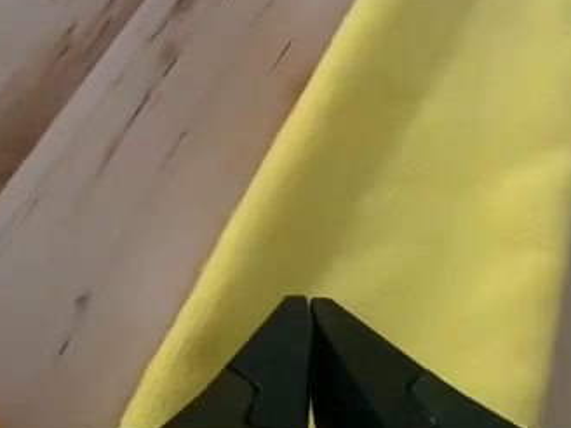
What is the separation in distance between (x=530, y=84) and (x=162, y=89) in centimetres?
13.9

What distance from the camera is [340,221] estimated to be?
0.555ft

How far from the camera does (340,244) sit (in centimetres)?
16.7

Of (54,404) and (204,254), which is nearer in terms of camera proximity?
(54,404)

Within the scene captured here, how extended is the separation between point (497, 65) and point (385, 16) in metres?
0.049

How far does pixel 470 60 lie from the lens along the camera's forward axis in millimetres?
214

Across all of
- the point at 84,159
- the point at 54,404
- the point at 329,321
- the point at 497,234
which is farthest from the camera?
the point at 497,234

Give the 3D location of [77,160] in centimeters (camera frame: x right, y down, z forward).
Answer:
(-5.6, -1.4, 15.1)

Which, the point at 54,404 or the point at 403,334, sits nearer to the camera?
the point at 54,404

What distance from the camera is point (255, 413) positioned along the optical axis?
0.062 m

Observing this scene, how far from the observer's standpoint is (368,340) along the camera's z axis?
0.275 ft

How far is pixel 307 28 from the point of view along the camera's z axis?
0.653 feet

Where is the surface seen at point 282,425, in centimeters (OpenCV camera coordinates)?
(0.0, 2.3, 6.0)

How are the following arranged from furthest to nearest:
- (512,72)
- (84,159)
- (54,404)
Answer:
(512,72)
(84,159)
(54,404)

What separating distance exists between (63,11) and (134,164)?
0.054 meters

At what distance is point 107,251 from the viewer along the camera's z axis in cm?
14.4

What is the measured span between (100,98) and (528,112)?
15.2 cm

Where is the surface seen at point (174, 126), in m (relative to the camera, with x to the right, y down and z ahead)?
(-0.033, -0.026, 0.165)

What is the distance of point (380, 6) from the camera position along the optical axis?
20.4 centimetres

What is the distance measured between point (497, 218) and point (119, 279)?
121 millimetres

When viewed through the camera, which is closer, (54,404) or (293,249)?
(54,404)

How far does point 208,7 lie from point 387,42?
0.063 m

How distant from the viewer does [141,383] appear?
133 millimetres
